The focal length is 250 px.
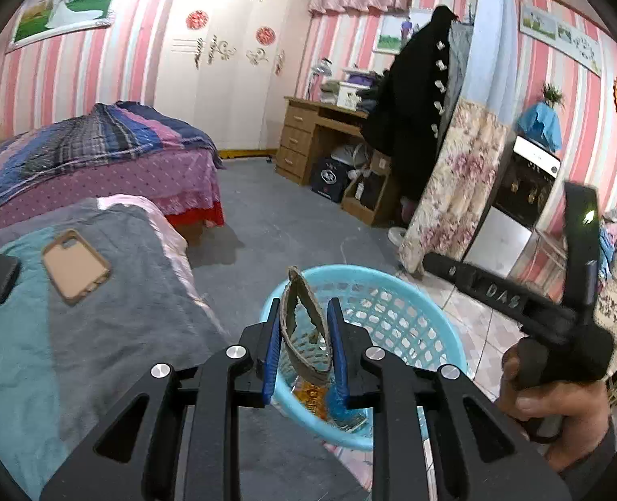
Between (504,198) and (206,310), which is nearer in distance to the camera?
(206,310)

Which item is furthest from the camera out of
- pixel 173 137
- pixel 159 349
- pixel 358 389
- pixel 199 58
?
pixel 199 58

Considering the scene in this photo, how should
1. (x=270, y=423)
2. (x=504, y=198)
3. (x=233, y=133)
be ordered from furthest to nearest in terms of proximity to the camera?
(x=233, y=133)
(x=504, y=198)
(x=270, y=423)

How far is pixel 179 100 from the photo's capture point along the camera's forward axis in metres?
1.643

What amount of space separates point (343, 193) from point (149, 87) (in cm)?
218.4

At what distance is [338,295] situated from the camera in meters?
0.358

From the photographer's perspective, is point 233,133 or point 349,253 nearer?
point 349,253

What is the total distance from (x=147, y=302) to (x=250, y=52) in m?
2.547

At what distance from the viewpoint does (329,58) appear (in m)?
2.010

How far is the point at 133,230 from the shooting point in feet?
0.949

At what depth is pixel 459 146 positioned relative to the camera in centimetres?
87.8

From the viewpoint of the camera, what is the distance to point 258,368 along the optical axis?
0.240 feet

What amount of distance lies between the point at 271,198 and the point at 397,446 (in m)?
1.758

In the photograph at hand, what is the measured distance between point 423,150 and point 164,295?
135.2cm

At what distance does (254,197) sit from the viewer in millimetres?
1676

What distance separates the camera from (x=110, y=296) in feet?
0.654

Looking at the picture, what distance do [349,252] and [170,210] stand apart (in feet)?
2.985

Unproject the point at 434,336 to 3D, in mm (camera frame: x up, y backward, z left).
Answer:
(-117, -294, -172)

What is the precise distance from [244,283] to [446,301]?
1.001 metres

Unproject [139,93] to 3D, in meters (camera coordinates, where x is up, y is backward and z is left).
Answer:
(1.605, -1.714, 1.727)

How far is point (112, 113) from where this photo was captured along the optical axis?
4.075ft

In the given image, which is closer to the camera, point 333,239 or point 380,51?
point 333,239

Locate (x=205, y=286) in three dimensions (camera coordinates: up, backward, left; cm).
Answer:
(-13.9, -90.1, 40.0)
